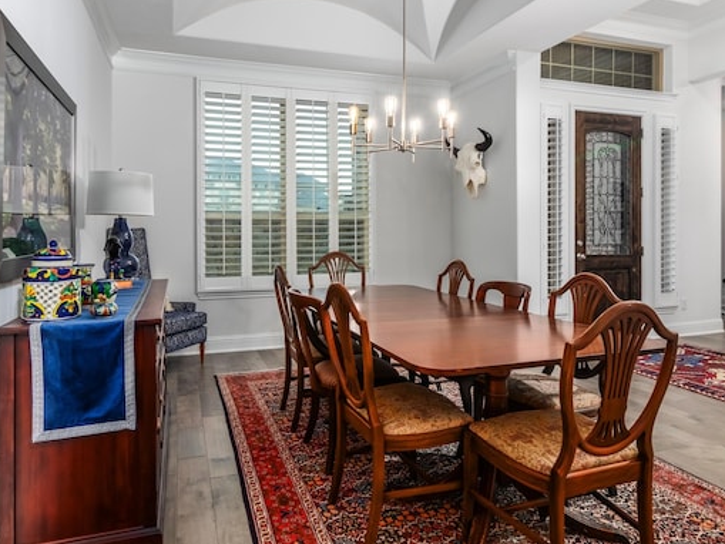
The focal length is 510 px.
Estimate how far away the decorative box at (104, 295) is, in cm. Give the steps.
Edge pixels: (104, 278), (104, 316)
Physical size ≈ 15.3 cm
Size in pixels = 316 − 278 = 38 px
Depth = focal length × physical size ÷ size in pixels = 510 × 15.3 ÷ 38 = 205.3 cm
